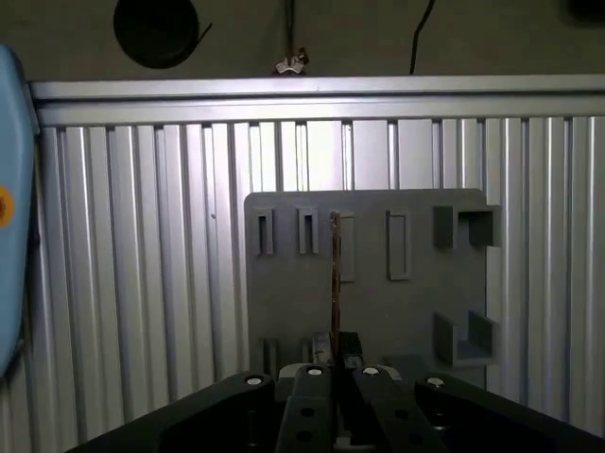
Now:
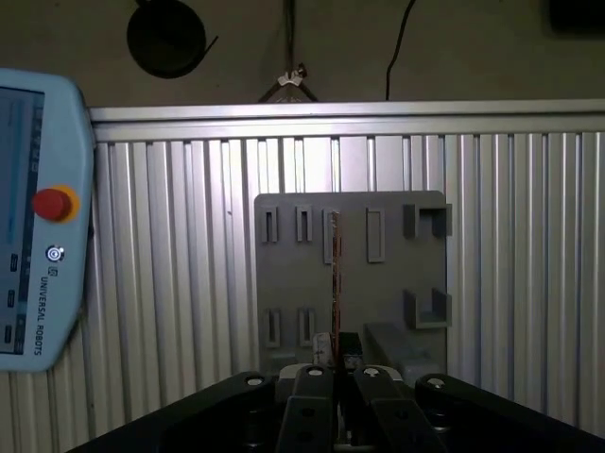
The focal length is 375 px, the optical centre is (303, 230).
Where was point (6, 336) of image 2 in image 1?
out of view
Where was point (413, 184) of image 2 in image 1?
[445, 181]
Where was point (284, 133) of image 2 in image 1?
[282, 115]
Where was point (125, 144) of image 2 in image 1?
[79, 129]
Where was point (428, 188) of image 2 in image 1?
[464, 186]
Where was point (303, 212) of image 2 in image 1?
[307, 216]
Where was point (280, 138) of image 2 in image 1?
[277, 121]
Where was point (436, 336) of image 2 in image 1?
[472, 373]
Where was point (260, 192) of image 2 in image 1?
[252, 191]
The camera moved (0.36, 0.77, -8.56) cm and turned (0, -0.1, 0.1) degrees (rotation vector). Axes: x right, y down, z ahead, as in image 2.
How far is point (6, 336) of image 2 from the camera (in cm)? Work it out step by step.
In image 1: out of view, so can't triangulate
Depth ≈ 37.1 cm
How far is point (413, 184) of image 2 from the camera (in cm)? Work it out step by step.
In image 1: (445, 181)
Lens distortion: small
Corrected for the turn = (445, 181) rotated by (0, 0.1, -0.1) degrees = (446, 181)
Parallax in x = 446 - 413 = 33 px
Pixels from centre = 446 - 303 = 143 px
Depth = (focal length * move right - pixels from centre * move ahead) / parallax = (375 * 0.36 - 143 * (-8.56)) / 33 = (135 - (-1224.08)) / 33 = 1359.08 / 33 = 41.2 cm
